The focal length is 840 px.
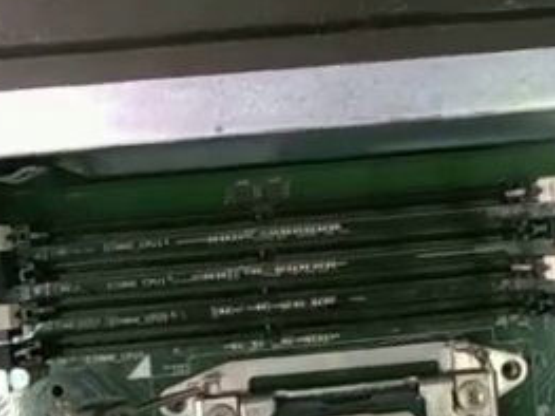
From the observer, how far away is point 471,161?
0.761 feet

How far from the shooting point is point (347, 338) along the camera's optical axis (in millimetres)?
232

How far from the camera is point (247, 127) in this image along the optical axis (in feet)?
0.281

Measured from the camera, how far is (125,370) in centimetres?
23.4

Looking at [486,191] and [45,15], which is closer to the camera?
[45,15]

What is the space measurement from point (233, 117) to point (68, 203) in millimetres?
158

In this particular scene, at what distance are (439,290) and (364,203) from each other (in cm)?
3.2

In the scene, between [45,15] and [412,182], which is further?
[412,182]

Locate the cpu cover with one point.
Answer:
[340,387]

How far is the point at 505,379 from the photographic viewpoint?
23.2 cm

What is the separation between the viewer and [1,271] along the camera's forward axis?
219 mm

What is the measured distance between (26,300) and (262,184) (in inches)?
2.75

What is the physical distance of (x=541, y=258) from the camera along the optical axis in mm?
223

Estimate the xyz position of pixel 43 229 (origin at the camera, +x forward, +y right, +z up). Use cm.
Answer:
(23.4, -6.4, -0.6)

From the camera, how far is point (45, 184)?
233 mm

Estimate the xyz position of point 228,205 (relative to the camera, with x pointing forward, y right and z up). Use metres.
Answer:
(0.233, -0.013, 0.000)
